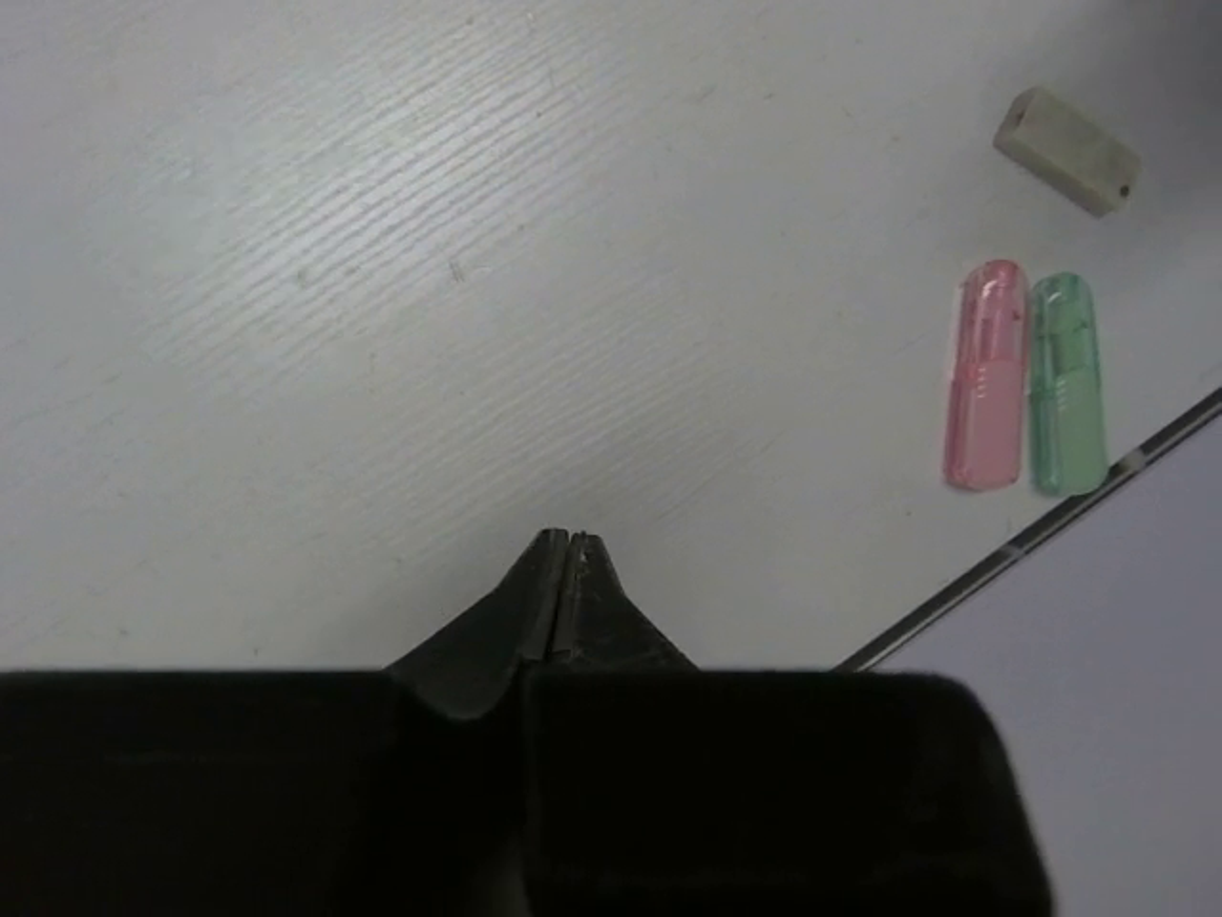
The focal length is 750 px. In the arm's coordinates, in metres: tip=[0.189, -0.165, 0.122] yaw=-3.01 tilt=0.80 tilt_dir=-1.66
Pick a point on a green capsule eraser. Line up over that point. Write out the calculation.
Green capsule eraser: at (1066, 383)
Going straight down, the gripper lands at: (512, 479)
Gap right in the image ≈ 0.209 m
Gap up in the image ≈ 0.034 m
Image right, in the arm's axes = (cos(yaw), sin(yaw)) = (cos(-3.01), sin(-3.01)) = (-0.991, -0.131)
Image up, in the arm's axes = (-sin(yaw), cos(yaw)) = (0.131, -0.991)
Move = gap right · image right + gap up · image up = 0.209 · (-0.991, -0.131) + 0.034 · (0.131, -0.991) = (-0.203, -0.061) m
Goal = tip + move = (0.189, -0.165) + (-0.203, -0.061) = (-0.014, -0.226) m
Length of the move = √((-0.203)² + (-0.061)²) = 0.212 m
Already lined up (within 0.02 m)? 0.212 ≥ 0.02, so no
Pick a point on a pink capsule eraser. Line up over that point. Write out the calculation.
Pink capsule eraser: at (990, 358)
Going straight down, the gripper lands at: (512, 479)
Gap right in the image ≈ 0.175 m
Gap up in the image ≈ 0.042 m
Image right, in the arm's axes = (cos(yaw), sin(yaw)) = (cos(-3.01), sin(-3.01)) = (-0.991, -0.131)
Image up, in the arm's axes = (-sin(yaw), cos(yaw)) = (0.131, -0.991)
Move = gap right · image right + gap up · image up = 0.175 · (-0.991, -0.131) + 0.042 · (0.131, -0.991) = (-0.168, -0.065) m
Goal = tip + move = (0.189, -0.165) + (-0.168, -0.065) = (0.021, -0.230) m
Length of the move = √((-0.168)² + (-0.065)²) = 0.180 m
Already lined up (within 0.02 m)? 0.180 ≥ 0.02, so no
